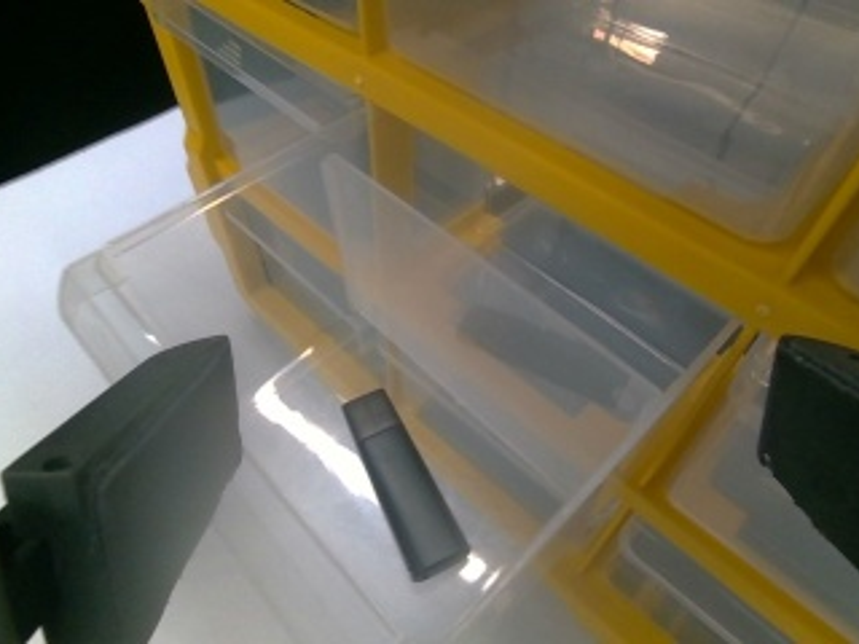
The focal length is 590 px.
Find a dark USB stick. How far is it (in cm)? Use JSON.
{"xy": [406, 487], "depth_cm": 17.8}
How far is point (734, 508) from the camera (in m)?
0.163
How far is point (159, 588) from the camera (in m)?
0.071
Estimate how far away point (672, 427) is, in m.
0.157
